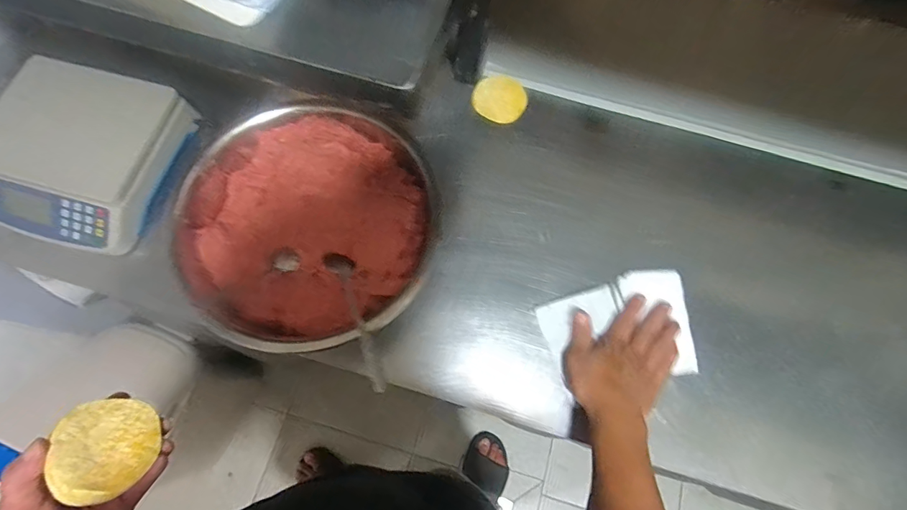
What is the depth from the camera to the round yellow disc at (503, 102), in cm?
64.0
